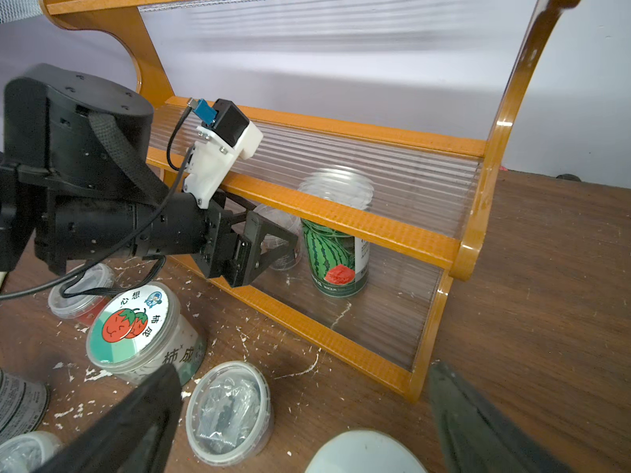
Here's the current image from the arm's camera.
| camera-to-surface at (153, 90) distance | 40 cm |
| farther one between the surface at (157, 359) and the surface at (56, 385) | the surface at (56, 385) |
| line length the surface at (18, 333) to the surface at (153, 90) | 38 cm |
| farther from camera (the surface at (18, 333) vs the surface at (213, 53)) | the surface at (213, 53) |
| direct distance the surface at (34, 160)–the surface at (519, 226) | 50 cm |
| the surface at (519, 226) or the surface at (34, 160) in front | the surface at (34, 160) |
